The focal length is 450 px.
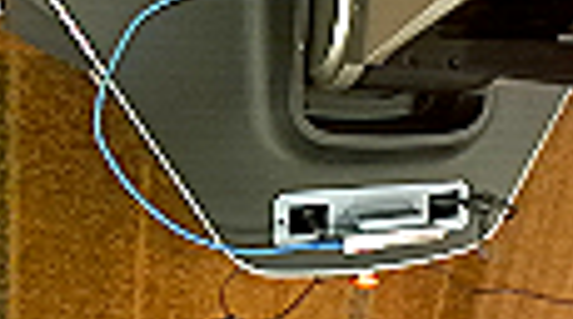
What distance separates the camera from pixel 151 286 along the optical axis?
747 millimetres

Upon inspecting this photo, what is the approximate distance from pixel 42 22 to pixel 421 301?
2.852 feet

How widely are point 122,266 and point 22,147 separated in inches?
9.14

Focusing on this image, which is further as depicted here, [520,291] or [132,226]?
[520,291]

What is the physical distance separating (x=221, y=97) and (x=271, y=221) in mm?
119

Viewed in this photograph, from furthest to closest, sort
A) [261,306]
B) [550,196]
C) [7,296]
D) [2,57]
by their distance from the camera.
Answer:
[550,196] > [261,306] > [7,296] > [2,57]

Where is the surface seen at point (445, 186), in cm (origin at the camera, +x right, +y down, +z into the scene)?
(16.7, 2.8, 46.9)

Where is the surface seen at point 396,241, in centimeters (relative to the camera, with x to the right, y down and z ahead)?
(10.2, 7.6, 41.9)

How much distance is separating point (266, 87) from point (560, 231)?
953 millimetres

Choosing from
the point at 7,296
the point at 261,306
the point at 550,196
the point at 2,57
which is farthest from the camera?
the point at 550,196

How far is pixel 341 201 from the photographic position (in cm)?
42.5

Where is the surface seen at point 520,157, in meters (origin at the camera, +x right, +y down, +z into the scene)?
(0.264, -0.003, 0.503)

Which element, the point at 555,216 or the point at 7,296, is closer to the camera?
the point at 7,296

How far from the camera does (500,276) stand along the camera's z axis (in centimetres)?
101.2

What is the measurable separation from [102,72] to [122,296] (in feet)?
1.642

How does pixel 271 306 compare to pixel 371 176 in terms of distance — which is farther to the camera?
pixel 271 306

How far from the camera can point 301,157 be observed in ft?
1.322

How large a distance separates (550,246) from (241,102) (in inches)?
37.69

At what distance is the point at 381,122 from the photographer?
0.454m

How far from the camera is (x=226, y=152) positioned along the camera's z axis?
38.3cm

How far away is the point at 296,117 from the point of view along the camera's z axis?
0.372 meters

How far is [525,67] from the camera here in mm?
213

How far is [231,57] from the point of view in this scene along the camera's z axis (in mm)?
368
